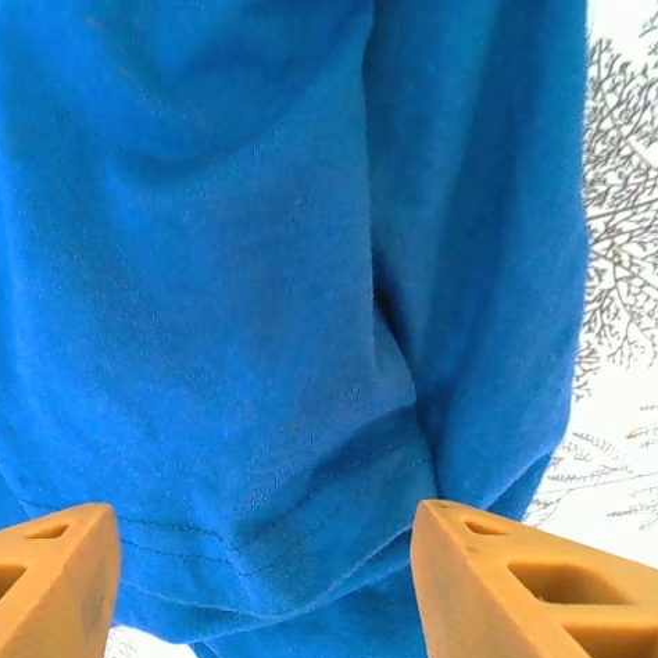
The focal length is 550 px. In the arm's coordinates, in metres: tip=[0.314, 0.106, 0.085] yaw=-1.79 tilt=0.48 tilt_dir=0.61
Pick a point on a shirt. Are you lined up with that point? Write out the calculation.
Shirt: pixel (235, 418)
Spot straight below the gripper: (331, 442)
Gap right in the picture ≈ -0.023 m
Gap up in the picture ≈ 0.006 m
Picture right, in the arm's axes = (cos(yaw), sin(yaw)) = (cos(-1.79), sin(-1.79)) = (-0.217, -0.976)
Picture up, in the arm's axes = (-sin(yaw), cos(yaw)) = (0.976, -0.217)
Move = gap right · picture right + gap up · picture up = -0.023 · (-0.217, -0.976) + 0.006 · (0.976, -0.217) = (0.011, 0.021) m
New position = tip + move = (0.314, 0.106) + (0.011, 0.021) = (0.325, 0.127) m
Length of the move = √(0.011² + 0.021²) = 0.024 m
Lined up (within 0.02 m)? 0.024 ≥ 0.02, so no
